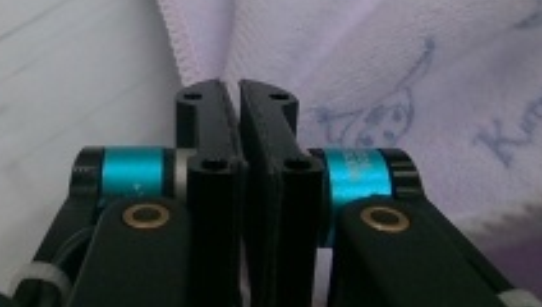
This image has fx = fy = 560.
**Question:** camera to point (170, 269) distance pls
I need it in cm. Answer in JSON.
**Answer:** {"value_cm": 6.2}

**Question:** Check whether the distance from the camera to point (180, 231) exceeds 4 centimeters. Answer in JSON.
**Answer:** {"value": true}

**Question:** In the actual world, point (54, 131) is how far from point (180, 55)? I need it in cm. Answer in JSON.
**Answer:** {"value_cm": 3.5}

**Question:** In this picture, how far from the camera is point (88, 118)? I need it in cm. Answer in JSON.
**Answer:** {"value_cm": 12.8}

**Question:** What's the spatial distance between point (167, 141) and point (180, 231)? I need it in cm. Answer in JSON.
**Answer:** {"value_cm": 6.4}

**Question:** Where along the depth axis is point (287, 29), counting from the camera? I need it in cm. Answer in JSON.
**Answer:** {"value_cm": 13.9}

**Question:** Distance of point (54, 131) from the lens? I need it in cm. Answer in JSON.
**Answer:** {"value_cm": 12.4}

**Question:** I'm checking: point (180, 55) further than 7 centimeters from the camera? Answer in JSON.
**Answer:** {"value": true}

